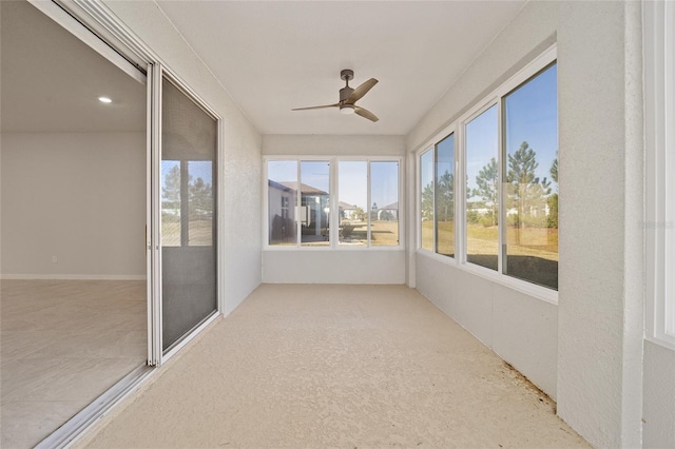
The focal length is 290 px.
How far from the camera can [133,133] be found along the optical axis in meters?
5.48

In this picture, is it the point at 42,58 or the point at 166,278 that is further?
the point at 42,58

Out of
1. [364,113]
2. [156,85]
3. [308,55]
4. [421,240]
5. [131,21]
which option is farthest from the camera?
[421,240]

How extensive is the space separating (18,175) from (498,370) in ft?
26.7

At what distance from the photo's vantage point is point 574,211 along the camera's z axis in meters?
1.64

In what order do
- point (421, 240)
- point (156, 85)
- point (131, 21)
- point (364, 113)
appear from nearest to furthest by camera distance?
point (131, 21) → point (156, 85) → point (364, 113) → point (421, 240)

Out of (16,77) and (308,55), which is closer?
(308,55)

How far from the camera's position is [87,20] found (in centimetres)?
165

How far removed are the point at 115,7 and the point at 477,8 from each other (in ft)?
8.03

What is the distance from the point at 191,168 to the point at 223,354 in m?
1.77

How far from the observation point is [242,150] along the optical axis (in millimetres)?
4145

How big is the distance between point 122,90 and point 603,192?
502 centimetres

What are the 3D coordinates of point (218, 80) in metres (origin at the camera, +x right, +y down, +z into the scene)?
(-1.35, -1.64, 3.25)

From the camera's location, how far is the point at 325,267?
5.35 m

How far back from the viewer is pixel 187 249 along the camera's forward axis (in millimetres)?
2699

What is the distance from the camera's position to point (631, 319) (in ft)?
4.48

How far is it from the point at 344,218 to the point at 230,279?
2.44 metres

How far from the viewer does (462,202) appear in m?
3.37

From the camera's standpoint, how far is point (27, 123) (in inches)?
193

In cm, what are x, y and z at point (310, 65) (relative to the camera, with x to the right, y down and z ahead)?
(-28, -163, 293)

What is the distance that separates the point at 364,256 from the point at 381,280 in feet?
1.81

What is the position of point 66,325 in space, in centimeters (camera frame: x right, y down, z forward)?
(-289, 108, 304)

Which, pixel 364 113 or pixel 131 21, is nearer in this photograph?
pixel 131 21
